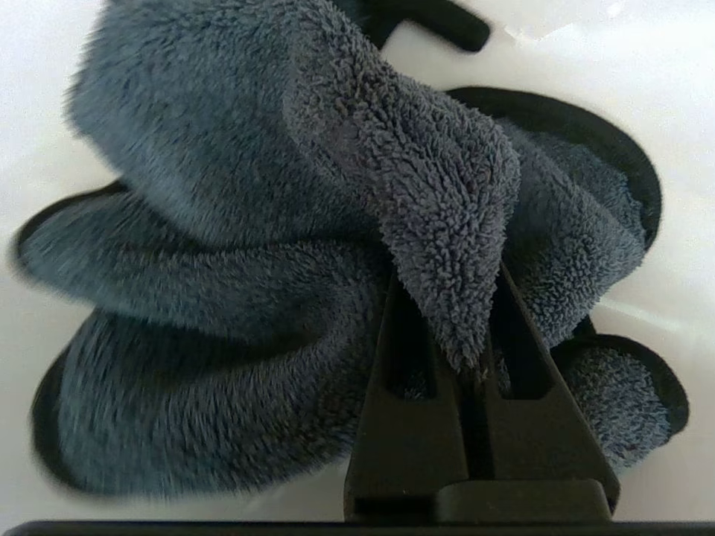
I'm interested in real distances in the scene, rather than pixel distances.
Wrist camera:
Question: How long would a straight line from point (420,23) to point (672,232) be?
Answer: About 11.1 centimeters.

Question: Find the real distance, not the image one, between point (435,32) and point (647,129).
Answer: About 7.6 centimeters.

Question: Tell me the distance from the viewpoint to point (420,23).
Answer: About 15.0 centimeters.

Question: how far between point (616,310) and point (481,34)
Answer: About 10.3 centimeters.

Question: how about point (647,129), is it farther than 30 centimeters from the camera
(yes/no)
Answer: No.

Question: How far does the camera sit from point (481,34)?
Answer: About 14.8 centimeters.

